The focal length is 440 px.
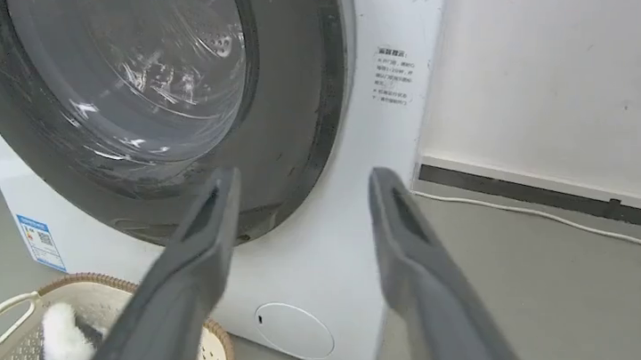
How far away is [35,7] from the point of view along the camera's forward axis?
1.508ft

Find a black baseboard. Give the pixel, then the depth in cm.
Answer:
(526, 190), 95.9 cm

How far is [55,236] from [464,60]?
2.597 ft

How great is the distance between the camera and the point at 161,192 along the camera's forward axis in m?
0.469

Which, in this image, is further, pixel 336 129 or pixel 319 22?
pixel 336 129

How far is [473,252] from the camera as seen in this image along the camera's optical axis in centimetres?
86.1

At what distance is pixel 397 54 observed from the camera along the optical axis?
34.0cm

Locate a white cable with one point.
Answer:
[615,234]

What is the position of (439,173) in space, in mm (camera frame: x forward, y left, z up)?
(1012, -270, 16)

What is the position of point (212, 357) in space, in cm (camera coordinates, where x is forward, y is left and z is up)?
(53.2, 13.0, -21.4)

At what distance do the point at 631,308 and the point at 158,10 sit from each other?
0.858m

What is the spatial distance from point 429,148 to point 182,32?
67.8 centimetres

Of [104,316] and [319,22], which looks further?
[104,316]

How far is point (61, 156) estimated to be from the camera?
1.655ft

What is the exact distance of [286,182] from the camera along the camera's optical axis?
1.278ft

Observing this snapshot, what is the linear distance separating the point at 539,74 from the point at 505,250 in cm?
33.9

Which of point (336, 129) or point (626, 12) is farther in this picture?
point (626, 12)

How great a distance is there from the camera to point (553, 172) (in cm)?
92.4

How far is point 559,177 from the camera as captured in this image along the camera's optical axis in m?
0.923
